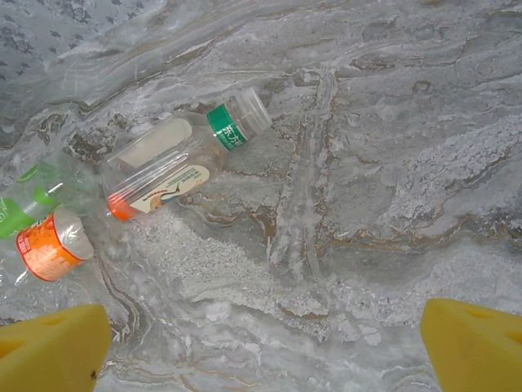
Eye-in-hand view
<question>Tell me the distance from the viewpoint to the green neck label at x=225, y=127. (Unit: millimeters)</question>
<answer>approximately 274mm</answer>
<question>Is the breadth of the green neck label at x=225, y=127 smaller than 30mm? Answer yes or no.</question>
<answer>yes</answer>
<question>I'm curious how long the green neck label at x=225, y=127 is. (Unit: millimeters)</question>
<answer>approximately 38mm</answer>
